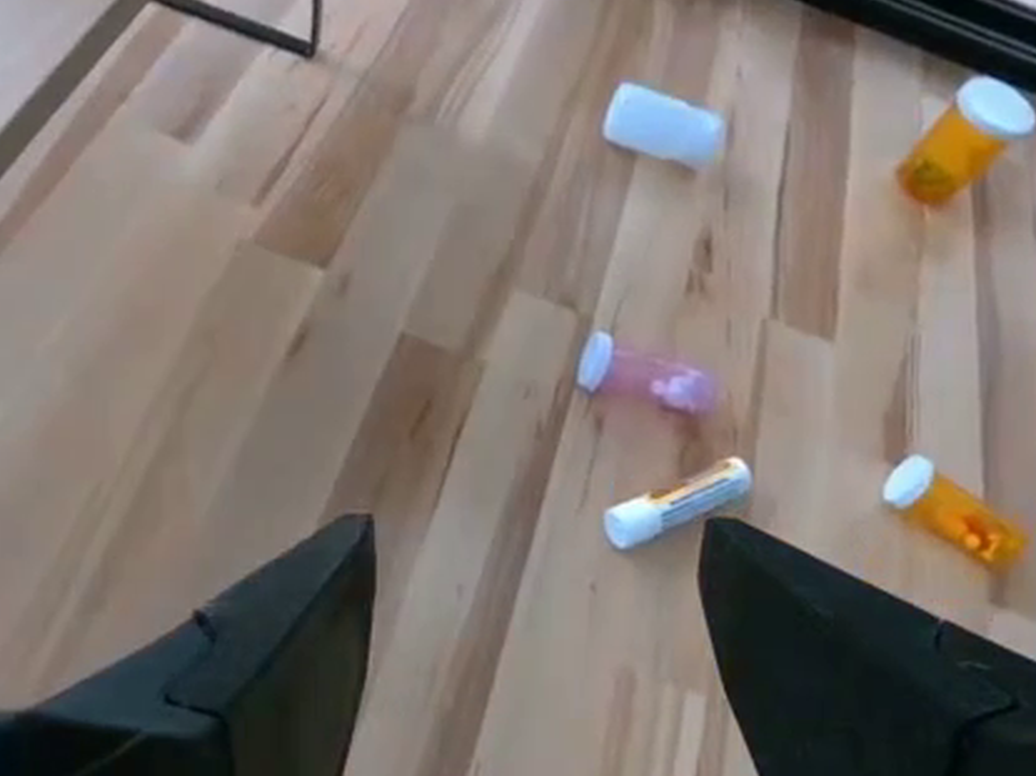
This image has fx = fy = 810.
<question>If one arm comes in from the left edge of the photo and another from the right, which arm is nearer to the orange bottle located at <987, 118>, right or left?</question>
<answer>right</answer>
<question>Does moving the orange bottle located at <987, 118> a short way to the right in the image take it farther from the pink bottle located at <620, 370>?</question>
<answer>yes</answer>
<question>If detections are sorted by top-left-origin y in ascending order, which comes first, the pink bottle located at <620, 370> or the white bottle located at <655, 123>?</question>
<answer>the white bottle</answer>
